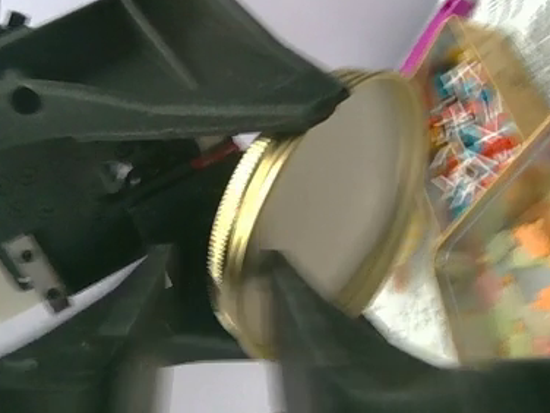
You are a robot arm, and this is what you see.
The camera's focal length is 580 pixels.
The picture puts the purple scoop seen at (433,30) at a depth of 59 centimeters.
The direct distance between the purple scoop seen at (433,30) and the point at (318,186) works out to 49 centimeters.
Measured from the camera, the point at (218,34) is 15 centimeters away.
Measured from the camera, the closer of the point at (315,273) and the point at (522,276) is the point at (315,273).
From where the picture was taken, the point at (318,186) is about 16 centimeters away.
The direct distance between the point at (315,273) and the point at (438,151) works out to 44 centimeters.
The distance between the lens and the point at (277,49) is 14 centimeters.
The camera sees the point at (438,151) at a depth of 58 centimeters.
